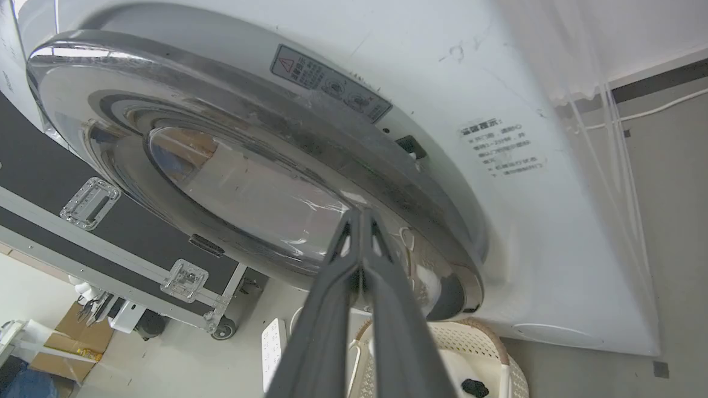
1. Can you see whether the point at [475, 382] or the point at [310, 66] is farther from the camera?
The point at [475, 382]
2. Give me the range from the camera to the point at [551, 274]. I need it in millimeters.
254 millimeters
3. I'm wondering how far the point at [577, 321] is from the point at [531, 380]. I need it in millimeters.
228 millimeters
